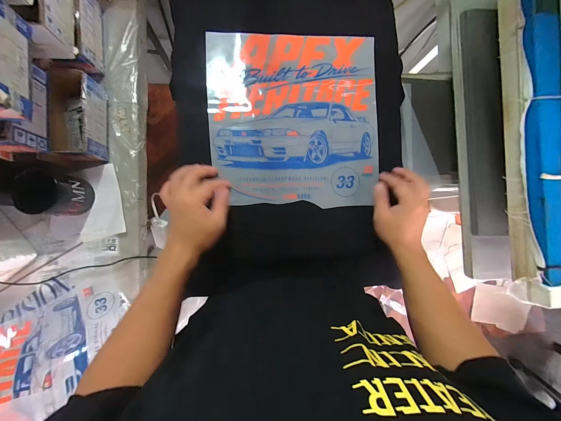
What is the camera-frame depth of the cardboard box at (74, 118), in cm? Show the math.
Edges: (74, 69), (74, 168)
Physical size across the view ~ 19.8 cm
Size in the image = 168 - 69 = 99 px
Focal length ~ 250 px
Distance from the camera = focal length * physical size / size in the image = 250 * 19.8 / 99 = 50.0 cm
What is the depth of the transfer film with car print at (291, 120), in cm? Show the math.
Edges: (289, 34), (289, 203)
Physical size across the view ~ 30.3 cm
Size in the image = 203 - 34 = 169 px
Distance from the camera = focal length * physical size / size in the image = 250 * 30.3 / 169 = 44.8 cm
